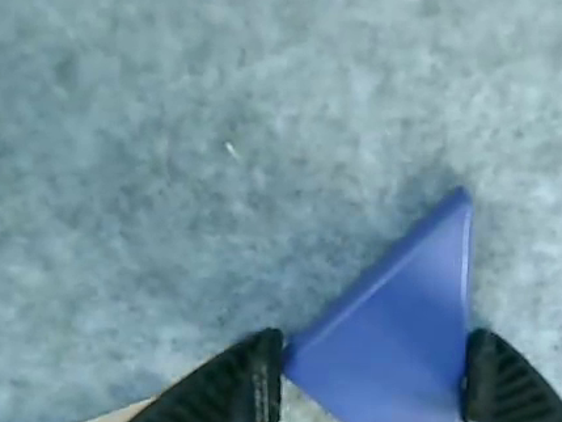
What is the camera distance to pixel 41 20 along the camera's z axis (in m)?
0.105

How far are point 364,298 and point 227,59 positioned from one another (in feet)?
0.157

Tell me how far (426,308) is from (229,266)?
3.8 centimetres

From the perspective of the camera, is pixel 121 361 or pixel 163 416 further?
pixel 121 361

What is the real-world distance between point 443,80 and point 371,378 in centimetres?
5.6

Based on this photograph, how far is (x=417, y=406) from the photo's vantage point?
0.361 ft

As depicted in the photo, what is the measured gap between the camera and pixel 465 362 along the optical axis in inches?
4.21

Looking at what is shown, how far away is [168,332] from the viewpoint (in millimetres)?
121

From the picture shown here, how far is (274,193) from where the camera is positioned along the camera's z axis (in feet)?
0.358

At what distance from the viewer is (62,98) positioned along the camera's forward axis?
0.356ft

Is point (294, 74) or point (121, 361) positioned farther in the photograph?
point (121, 361)

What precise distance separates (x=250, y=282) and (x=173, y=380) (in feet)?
0.094

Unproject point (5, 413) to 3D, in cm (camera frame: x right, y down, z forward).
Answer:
(-6.0, 4.4, 13.2)

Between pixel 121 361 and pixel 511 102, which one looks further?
pixel 121 361

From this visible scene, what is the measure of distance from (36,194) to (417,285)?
7.3 centimetres

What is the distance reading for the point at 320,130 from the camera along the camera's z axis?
0.105 metres

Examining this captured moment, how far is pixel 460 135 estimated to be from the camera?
0.335 ft

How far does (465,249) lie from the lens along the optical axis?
101 mm

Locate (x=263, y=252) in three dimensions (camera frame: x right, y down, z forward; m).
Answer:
(-0.003, 0.008, 0.113)

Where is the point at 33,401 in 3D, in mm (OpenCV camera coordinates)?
(-53, 41, 130)
